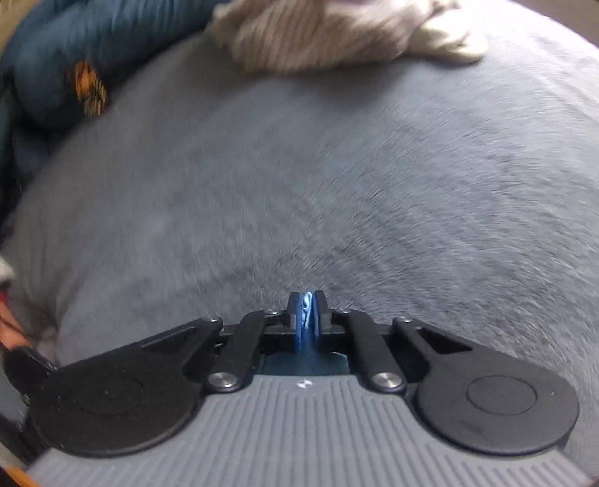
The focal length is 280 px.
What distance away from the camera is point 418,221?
0.172 metres

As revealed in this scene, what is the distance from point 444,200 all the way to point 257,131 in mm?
180

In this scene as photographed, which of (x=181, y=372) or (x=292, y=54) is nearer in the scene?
(x=181, y=372)

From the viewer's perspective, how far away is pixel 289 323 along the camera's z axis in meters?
0.094

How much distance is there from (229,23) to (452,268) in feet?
1.509

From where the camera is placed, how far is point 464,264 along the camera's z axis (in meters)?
0.150

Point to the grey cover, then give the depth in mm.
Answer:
[337, 187], 200 mm

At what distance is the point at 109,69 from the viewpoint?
48.5 centimetres

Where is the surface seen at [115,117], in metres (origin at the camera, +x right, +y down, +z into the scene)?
(-0.361, -0.225, 0.412)

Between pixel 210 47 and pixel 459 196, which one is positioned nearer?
pixel 459 196

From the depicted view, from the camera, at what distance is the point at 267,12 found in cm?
28.1

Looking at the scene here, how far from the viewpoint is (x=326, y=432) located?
4.2 centimetres

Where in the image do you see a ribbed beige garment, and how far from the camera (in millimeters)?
(318, 33), 266 millimeters

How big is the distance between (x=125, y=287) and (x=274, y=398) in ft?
0.735

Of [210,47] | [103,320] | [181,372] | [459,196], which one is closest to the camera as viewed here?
[181,372]

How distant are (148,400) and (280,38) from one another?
14.70 inches

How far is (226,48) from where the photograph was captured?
399 mm

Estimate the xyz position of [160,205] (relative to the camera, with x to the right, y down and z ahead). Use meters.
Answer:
(-0.137, -0.027, 0.244)

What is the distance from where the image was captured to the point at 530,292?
0.420 feet
